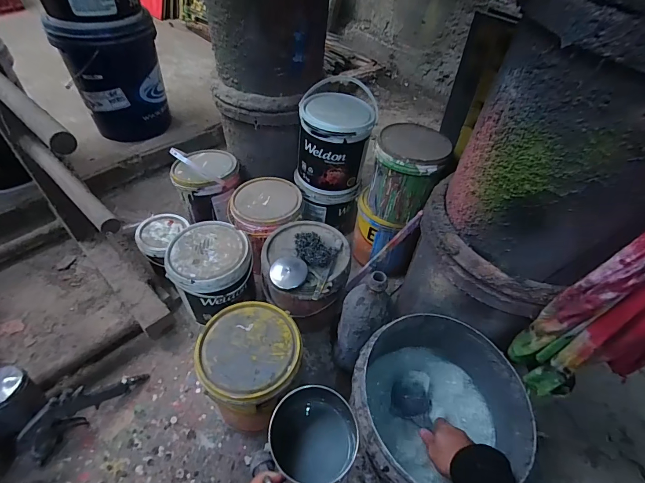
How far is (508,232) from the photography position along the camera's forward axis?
1.572 ft

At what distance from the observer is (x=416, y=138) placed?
783mm

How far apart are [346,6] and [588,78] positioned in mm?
2160

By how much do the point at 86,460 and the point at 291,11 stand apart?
96.1 centimetres

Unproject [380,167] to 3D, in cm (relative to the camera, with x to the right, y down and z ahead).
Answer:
(12.8, -16.4, 77.1)

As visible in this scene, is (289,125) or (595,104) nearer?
(595,104)

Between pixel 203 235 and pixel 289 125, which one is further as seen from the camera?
pixel 289 125

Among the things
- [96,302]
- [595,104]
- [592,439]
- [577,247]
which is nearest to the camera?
[595,104]

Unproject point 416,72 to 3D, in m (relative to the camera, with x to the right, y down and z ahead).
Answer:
(0.510, -0.916, 1.879)

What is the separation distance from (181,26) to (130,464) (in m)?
2.468

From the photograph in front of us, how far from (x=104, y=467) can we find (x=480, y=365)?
2.312ft

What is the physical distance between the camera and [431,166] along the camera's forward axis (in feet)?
2.336

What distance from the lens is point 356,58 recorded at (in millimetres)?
1912

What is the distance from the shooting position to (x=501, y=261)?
20.46 inches

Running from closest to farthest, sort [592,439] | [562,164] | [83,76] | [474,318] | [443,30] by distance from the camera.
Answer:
[562,164]
[474,318]
[592,439]
[83,76]
[443,30]

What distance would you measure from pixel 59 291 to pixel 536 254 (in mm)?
1063

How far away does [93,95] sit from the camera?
47.48 inches

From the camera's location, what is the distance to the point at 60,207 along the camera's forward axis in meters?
0.880

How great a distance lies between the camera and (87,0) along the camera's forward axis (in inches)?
39.77

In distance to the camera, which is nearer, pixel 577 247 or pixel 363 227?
pixel 577 247

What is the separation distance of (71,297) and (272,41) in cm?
78.6

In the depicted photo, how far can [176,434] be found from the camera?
0.686 meters

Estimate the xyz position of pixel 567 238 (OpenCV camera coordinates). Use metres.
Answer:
(0.310, -0.004, 0.439)
